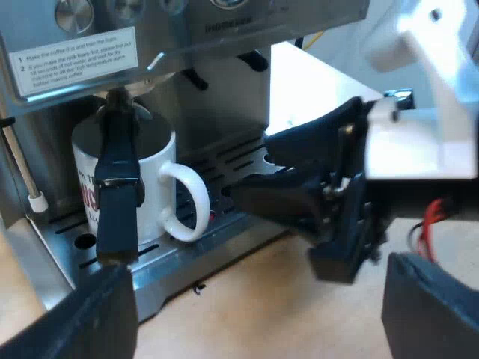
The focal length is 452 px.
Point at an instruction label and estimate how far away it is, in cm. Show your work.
Location: (75, 60)
Endpoints: (13, 76), (137, 50)
Size in pixels = √((137 - 13)² + (76 - 50)²) = 127 px
True size ≈ 6.9 cm
Distance from the camera = focal length · true size / size in pixels = 452 · 6.9 / 127 = 24.6 cm
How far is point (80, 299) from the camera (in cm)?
9.5
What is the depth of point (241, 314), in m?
0.425
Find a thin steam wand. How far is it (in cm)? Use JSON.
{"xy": [20, 155], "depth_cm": 35.6}
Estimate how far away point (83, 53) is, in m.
0.247
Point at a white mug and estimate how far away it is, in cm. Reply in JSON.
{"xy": [154, 179], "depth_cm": 35.8}
